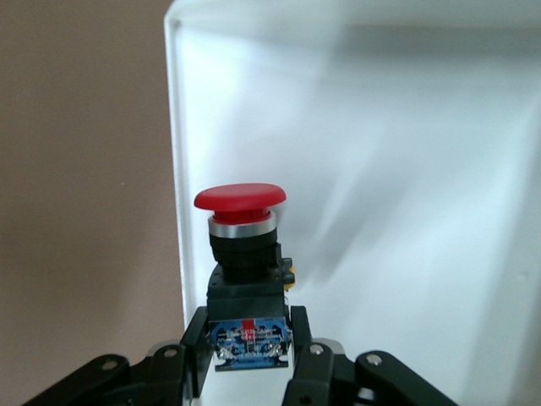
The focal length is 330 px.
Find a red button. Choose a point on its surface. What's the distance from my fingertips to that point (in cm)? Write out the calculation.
Where the fingertips would meet: at (250, 323), depth ≈ 16.4 cm
Red button: at (239, 203), depth ≈ 13.6 cm
Ahead = object depth - fingertip depth = 13.6 - 16.4 = -2.8 cm
Right of the fingertips ≈ -0.3 cm
Down from the fingertips ≈ -6.0 cm
Distance = √(ahead² + right² + down²) = √((-2.8)² + (-0.3)² + (-6.0)²) = 6.6 cm
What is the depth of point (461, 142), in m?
0.210
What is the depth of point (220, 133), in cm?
21.7
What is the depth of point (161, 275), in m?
0.251
